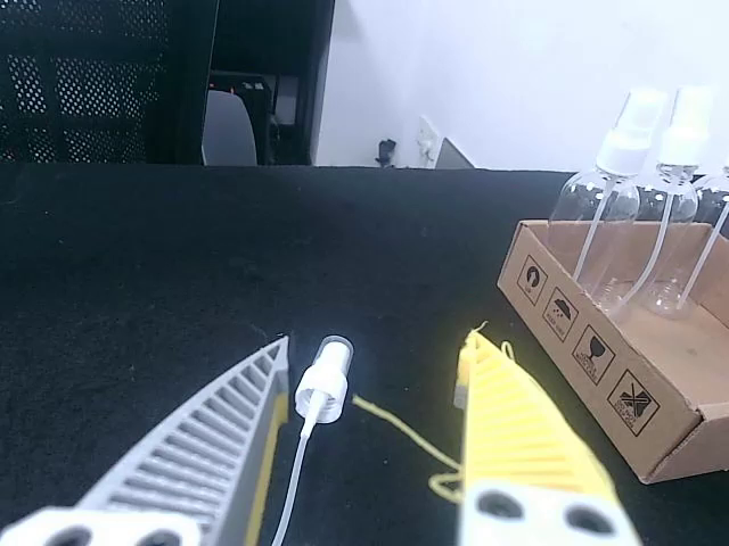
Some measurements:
In this image, the depth of the spot at pixel 229,429 is roughly eighty-eight millimetres.
From where the picture was taken, the spot at pixel 558,151 is about one thousand seventy-six millimetres away.
The distance from the camera to the spot at pixel 553,133 is one thousand ninety-four millimetres.
Taking depth into account, the spot at pixel 558,151 and the spot at pixel 553,133 are forty-six millimetres apart.
The spot at pixel 101,256 is at a depth of three hundred thirty-two millimetres.
Relative to the camera, the spot at pixel 317,354 sits at a depth of two hundred eighty-six millimetres.
The image puts the spot at pixel 496,425 at a depth of one hundred one millimetres.
